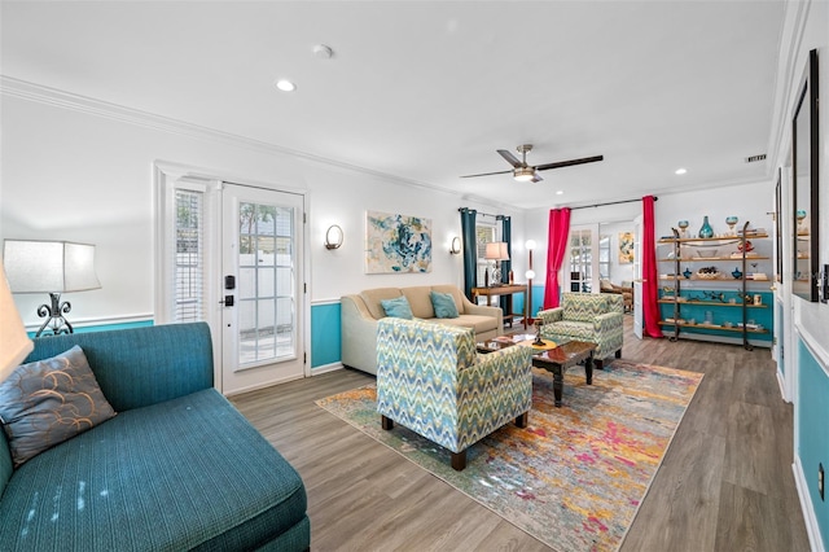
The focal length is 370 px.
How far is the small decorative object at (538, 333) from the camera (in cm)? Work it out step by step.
Opposite edges: (540, 320), (537, 346)
Real size ≈ 25.7 cm
Size in the image = sqrt((540 - 537)^2 + (346 - 320)^2) = 26 px
Distance = focal length * real size / size in the image = 370 * 25.7 / 26 = 365.7 cm
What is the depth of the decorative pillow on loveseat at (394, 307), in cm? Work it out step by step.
Opposite edges: (381, 307), (410, 307)
Real size ≈ 35.6 cm
Size in the image = 410 - 381 = 29 px
Distance = focal length * real size / size in the image = 370 * 35.6 / 29 = 454.2 cm
